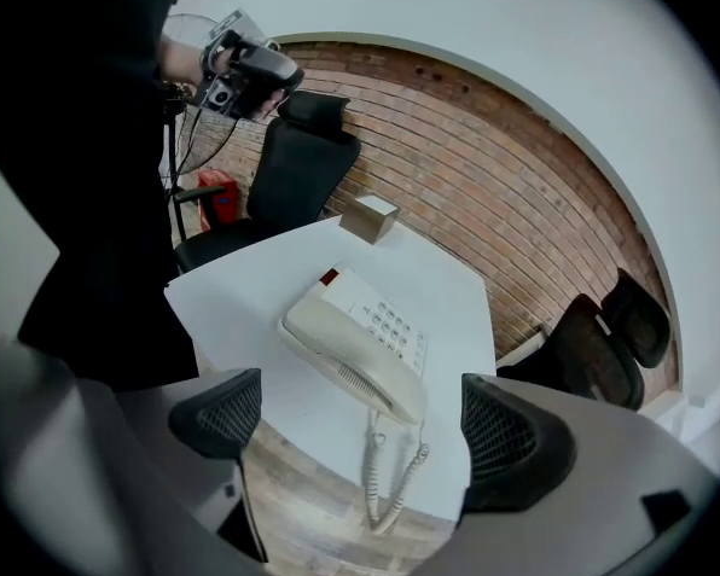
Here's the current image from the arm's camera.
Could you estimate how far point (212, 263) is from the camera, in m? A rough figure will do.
Around 0.28 m.
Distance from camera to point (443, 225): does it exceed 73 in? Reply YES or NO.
NO
